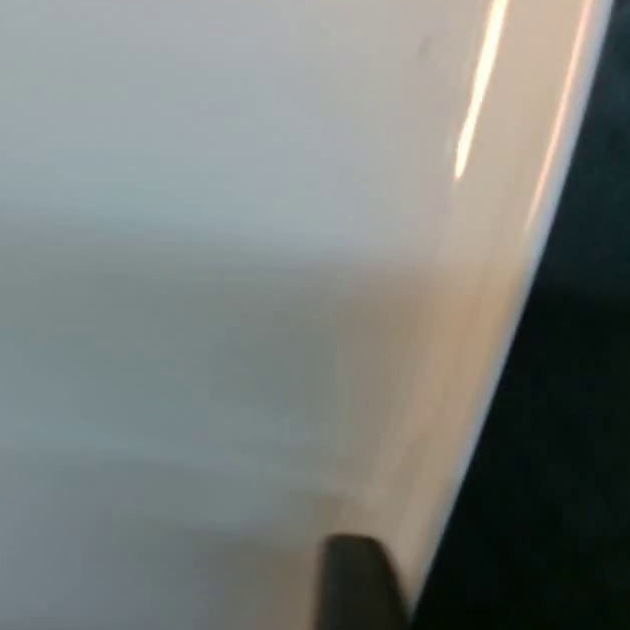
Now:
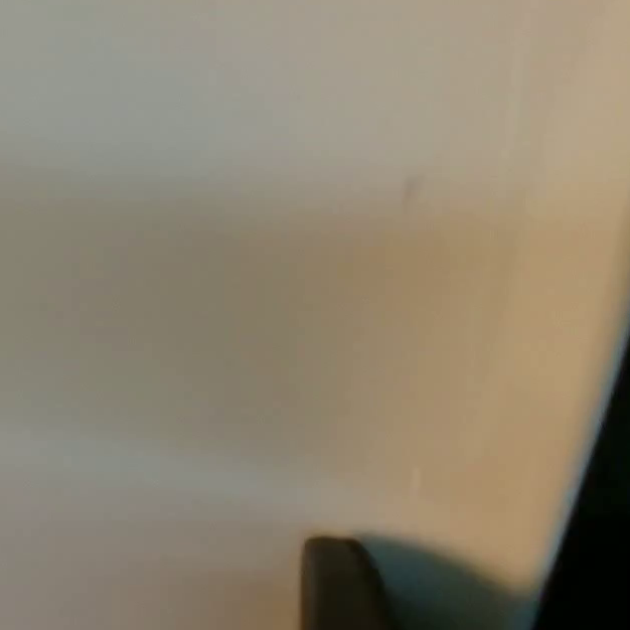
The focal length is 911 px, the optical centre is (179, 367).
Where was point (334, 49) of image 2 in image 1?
out of view
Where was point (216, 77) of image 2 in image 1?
out of view
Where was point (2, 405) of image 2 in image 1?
[100, 242]
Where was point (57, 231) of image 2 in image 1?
[149, 103]
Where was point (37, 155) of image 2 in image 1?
[136, 43]
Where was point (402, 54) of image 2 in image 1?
out of view
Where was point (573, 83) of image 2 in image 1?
out of view
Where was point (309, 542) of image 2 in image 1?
on the gripper
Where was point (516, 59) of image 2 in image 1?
out of view
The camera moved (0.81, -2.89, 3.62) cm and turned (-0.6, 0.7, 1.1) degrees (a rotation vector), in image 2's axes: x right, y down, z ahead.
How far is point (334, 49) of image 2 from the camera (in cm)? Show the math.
Match in image 1: out of view, so can't triangulate
Depth by eye ≈ 10.7 cm
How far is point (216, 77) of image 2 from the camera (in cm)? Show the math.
Match in image 1: out of view, so can't triangulate
Depth by eye ≈ 11.0 cm
